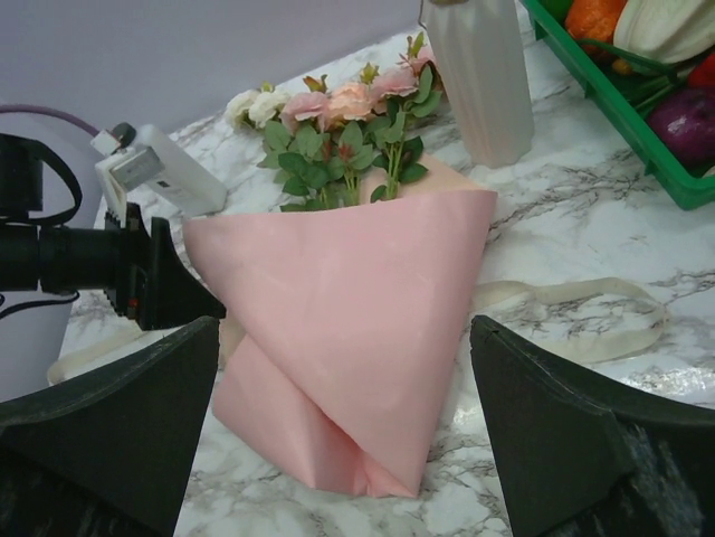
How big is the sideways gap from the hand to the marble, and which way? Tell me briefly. For the marble: 9.4 inches to the right.
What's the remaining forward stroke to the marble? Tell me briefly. 10.0 inches or so.
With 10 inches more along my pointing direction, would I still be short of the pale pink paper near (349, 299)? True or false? false
